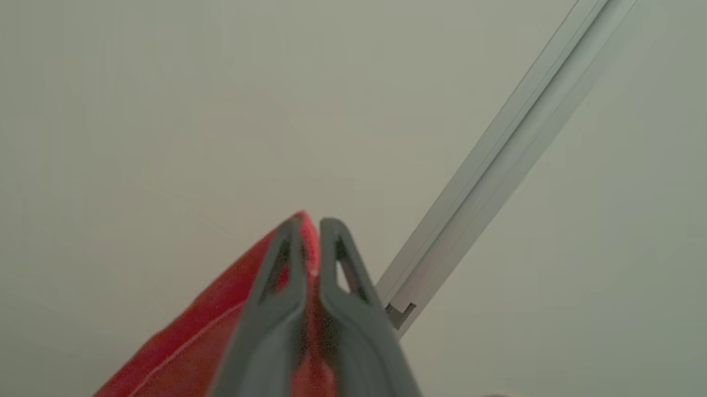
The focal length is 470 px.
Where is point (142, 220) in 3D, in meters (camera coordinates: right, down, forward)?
(-0.186, 0.020, 0.397)

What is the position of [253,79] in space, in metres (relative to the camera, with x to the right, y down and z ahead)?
(-0.085, -0.100, 0.391)

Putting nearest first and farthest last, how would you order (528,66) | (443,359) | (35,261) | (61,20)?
(61,20)
(35,261)
(528,66)
(443,359)

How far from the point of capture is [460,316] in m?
0.52

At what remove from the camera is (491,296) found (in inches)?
20.59

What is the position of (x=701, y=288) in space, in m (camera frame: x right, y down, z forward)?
(0.437, 0.114, 0.601)

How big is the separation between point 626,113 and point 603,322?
0.827 feet

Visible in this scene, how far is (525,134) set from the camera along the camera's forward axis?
48.1 cm

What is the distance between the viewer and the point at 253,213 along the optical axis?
423 millimetres

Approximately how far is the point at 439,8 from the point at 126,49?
0.27m

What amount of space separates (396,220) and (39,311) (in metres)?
0.34

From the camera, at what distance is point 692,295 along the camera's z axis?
1.971 ft

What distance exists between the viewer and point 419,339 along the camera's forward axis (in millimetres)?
517

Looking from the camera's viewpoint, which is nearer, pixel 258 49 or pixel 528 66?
pixel 258 49

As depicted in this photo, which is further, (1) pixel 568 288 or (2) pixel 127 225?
(1) pixel 568 288

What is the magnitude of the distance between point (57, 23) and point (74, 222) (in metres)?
0.16

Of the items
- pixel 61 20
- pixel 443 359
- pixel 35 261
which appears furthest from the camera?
pixel 443 359

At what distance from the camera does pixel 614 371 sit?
0.61 m

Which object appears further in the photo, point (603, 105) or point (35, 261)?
point (603, 105)

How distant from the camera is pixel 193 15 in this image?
364mm

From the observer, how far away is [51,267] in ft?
1.27

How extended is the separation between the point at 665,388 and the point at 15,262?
78.5 cm

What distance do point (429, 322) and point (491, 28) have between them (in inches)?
12.02
